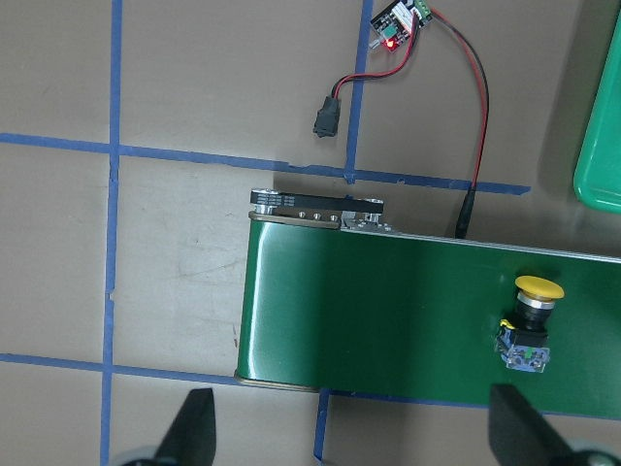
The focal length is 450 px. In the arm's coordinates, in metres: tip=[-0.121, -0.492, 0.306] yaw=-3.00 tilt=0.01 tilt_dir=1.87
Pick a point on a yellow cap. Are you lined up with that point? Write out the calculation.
Yellow cap: pixel (538, 286)
Where the gripper would land: (328, 266)
Error right in the picture ≈ 0.179 m
Error up in the picture ≈ -0.020 m
Picture right, in the arm's axes = (cos(yaw), sin(yaw)) = (cos(-3.00), sin(-3.00)) = (-0.990, -0.141)
Picture up, in the arm's axes = (-sin(yaw), cos(yaw)) = (0.141, -0.990)
Move = error right × picture right + error up × picture up = 0.179 × (-0.990, -0.141) + (-0.020) × (0.141, -0.990) = (-0.180, -0.005) m
New position = tip + move = (-0.121, -0.492) + (-0.180, -0.005) = (-0.301, -0.497) m
Distance to move = √((-0.180)² + (-0.005)²) = 0.180 m
Lined up (within 0.02 m)? 0.180 ≥ 0.02, so no
